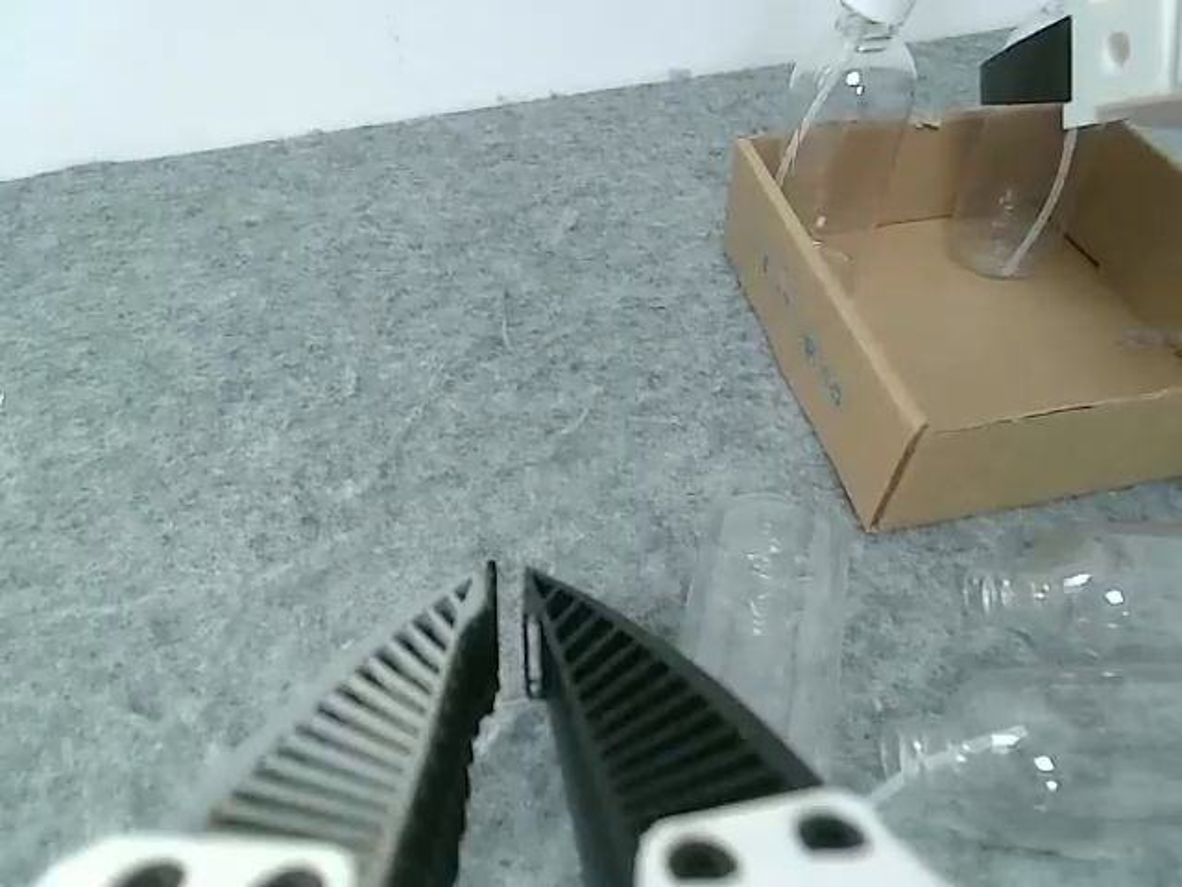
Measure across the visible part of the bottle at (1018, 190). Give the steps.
True span ≈ 4.8 cm
Endpoints: (964, 177), (1068, 202)
Span in the image = √((1068 - 964)² + (202 - 177)²) = 107 px
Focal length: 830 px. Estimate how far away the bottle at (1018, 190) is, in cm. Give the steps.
Distance = focal length × true span / span in the image = 830 × 4.8 / 107 = 37.2 cm
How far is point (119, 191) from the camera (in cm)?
45.2
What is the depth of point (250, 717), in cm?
26.1
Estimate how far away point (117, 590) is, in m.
0.29
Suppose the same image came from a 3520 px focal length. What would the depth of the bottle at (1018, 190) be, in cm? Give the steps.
Distance = focal length × true span / span in the image = 3520 × 4.8 / 107 = 157.9 cm
